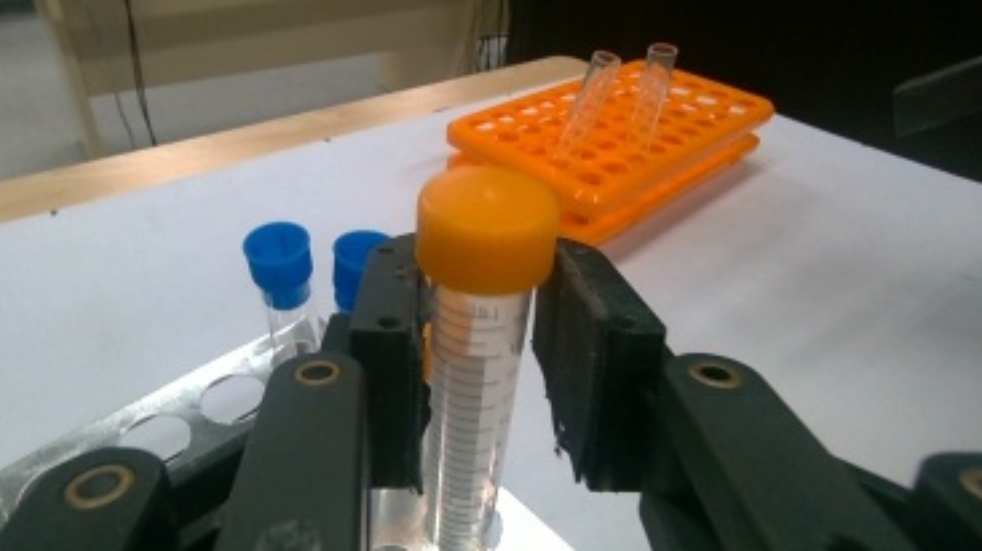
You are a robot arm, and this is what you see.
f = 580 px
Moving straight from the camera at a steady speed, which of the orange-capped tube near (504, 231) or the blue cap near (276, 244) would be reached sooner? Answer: The orange-capped tube
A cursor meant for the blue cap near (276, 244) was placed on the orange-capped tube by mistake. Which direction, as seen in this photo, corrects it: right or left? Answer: Left
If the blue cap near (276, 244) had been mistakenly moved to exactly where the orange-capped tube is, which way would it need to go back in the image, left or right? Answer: Left
